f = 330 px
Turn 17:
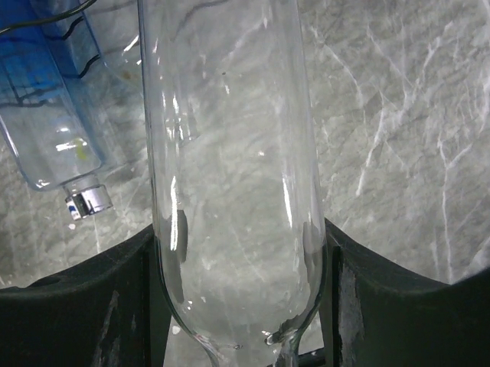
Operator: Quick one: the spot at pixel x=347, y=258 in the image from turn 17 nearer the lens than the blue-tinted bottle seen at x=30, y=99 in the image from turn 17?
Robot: yes
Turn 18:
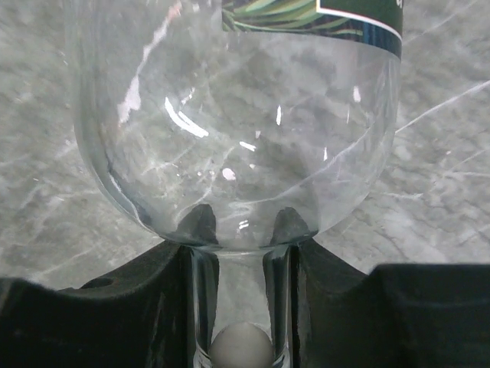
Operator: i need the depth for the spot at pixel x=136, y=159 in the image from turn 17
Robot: Depth: 34.2 cm.
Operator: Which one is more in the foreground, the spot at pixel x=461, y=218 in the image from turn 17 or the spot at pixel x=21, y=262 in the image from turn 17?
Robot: The spot at pixel x=461, y=218 in the image from turn 17 is closer to the camera.
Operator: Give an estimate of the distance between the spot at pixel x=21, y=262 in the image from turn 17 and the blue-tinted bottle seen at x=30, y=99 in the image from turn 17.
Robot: That's roughly 21.2 cm.
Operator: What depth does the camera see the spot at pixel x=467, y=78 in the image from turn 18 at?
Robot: Around 17.4 cm.
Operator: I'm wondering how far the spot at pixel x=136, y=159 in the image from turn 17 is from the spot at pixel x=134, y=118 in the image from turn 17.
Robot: roughly 4.2 cm
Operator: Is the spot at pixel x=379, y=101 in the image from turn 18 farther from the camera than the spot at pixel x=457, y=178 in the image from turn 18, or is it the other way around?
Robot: I'd go with the spot at pixel x=457, y=178 in the image from turn 18.
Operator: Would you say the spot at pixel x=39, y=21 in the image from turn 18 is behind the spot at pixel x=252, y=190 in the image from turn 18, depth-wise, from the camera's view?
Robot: yes
